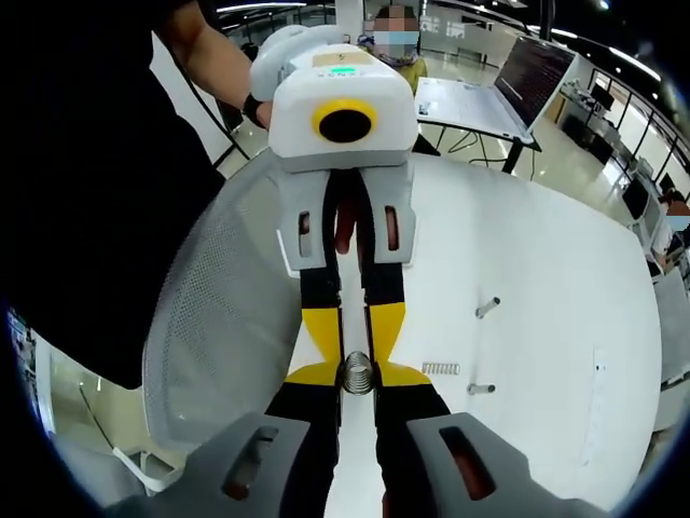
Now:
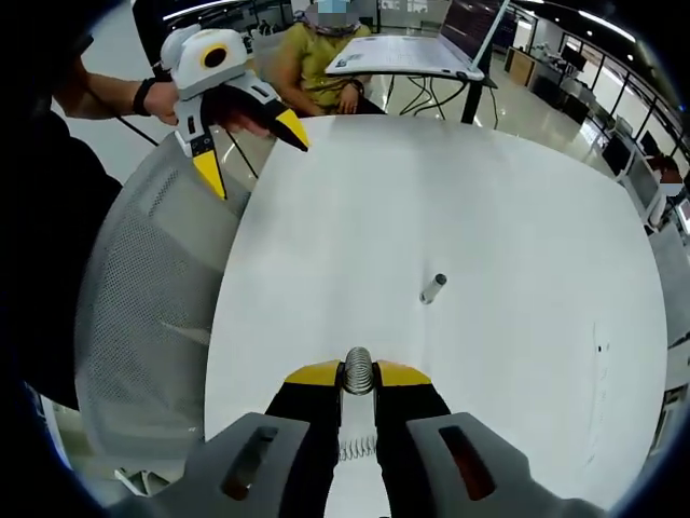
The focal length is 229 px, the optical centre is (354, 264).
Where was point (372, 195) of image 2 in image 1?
[441, 232]
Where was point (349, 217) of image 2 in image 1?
[425, 247]
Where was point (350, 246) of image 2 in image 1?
[426, 271]
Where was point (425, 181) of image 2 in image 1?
[479, 225]
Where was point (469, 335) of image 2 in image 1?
[506, 345]
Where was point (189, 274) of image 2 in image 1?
[271, 275]
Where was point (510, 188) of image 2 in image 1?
[540, 235]
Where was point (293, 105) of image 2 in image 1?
hidden
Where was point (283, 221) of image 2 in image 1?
hidden
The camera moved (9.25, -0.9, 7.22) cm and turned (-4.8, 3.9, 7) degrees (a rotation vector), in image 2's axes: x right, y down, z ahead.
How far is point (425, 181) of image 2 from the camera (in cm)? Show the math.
Same point in image 1: (479, 225)
Lens distortion: too large to triangulate
Estimated depth ≈ 32.0 cm
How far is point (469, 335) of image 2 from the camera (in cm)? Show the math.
Same point in image 1: (506, 345)
Lens distortion: too large to triangulate
Estimated depth ≈ 22.5 cm
